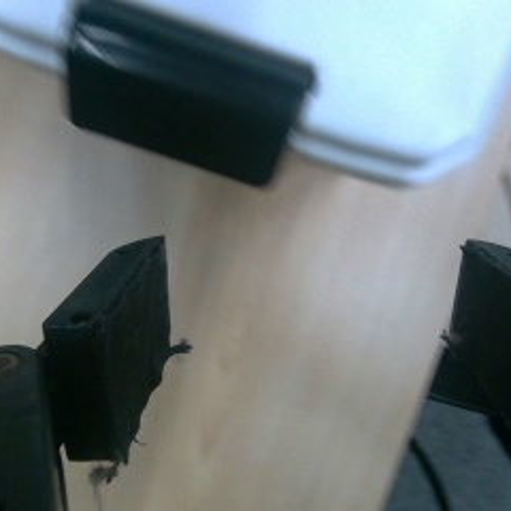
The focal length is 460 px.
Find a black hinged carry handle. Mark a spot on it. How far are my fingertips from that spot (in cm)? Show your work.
Where the fingertips would meet: at (312, 282), depth ≈ 11.2 cm
Black hinged carry handle: at (182, 90), depth ≈ 12.7 cm
Forward = object depth − fingertip depth = 12.7 − 11.2 = 1.5 cm
Right of the fingertips ≈ -3.5 cm
Down from the fingertips ≈ -5.2 cm
Total distance = √(forward² + right² + down²) = √(1.5² + (-3.5)² + (-5.2)²) = 6.4 cm
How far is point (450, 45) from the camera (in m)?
0.131
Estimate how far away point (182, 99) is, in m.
0.128
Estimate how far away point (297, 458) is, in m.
0.297
